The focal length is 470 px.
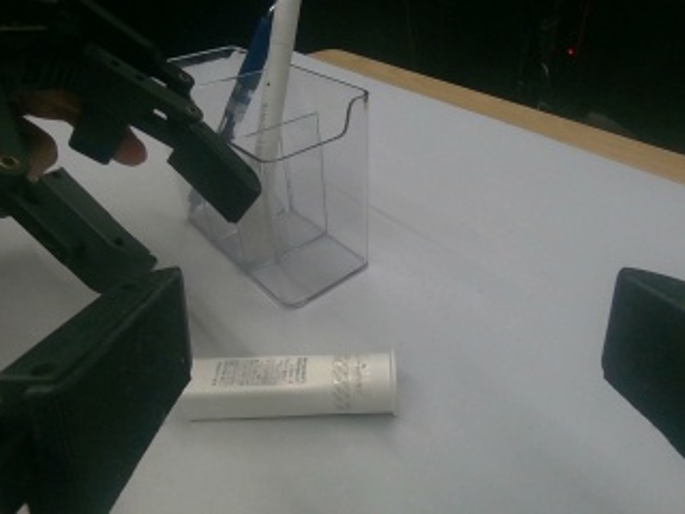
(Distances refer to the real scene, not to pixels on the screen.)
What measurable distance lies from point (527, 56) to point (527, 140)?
1.53 meters

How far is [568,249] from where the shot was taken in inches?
11.05

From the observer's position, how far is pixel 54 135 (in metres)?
0.45

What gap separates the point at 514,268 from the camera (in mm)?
268

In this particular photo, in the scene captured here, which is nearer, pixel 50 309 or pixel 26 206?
pixel 26 206

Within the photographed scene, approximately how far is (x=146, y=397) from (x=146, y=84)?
15.4 centimetres

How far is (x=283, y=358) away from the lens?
19.5 cm

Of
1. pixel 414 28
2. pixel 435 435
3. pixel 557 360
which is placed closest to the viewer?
pixel 435 435

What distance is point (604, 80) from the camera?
68.56 inches

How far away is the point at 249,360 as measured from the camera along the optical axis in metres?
0.20

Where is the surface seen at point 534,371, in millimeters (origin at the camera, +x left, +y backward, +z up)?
(-88, -211, -52)

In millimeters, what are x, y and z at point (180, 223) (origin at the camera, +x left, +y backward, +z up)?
(111, -320, 23)

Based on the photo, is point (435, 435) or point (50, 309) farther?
point (50, 309)

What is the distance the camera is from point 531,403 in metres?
0.20

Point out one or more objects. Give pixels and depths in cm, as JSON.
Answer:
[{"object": "tube", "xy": [290, 386], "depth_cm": 18.4}, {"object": "white pen", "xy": [277, 65], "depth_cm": 24.7}]

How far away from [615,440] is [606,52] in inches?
76.37

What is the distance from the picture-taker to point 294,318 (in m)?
0.24
